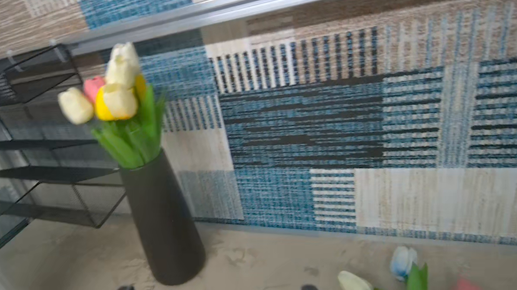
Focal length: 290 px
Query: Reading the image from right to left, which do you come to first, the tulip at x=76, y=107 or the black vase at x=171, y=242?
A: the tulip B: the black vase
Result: B
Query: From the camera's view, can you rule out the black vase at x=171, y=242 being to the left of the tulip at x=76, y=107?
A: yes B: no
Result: A
